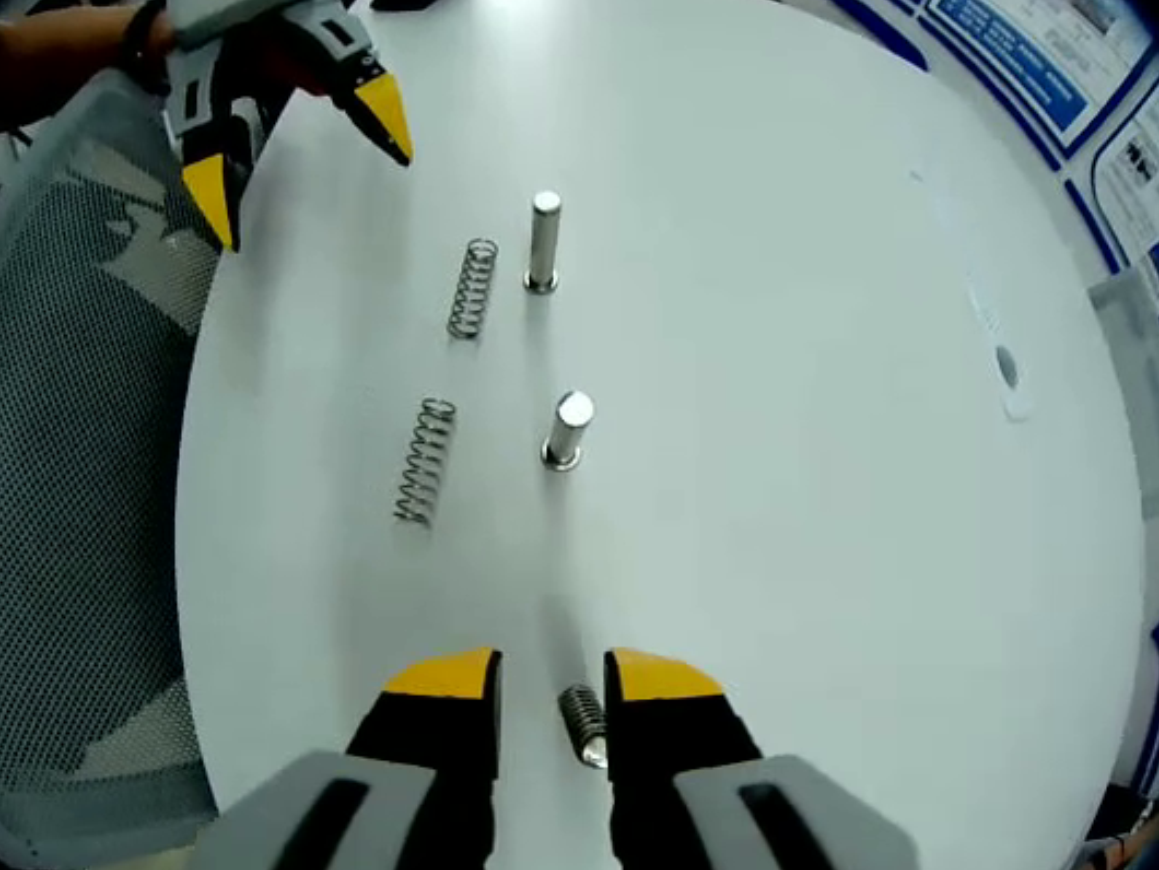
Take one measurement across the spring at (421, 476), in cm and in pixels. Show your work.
True span ≈ 5.5 cm
Opposite edges: (411, 522), (439, 401)
Span in pixels = √((439 - 411)² + (522 - 401)²) = 124 px
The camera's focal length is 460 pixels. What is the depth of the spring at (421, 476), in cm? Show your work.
Distance = focal length × true span / span in pixels = 460 × 5.5 / 124 = 20.4 cm
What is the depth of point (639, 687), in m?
0.08
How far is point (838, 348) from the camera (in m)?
0.23
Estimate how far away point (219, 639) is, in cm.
16.3
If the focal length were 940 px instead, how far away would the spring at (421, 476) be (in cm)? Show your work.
Distance = focal length × true span / span in pixels = 940 × 5.5 / 124 = 41.7 cm
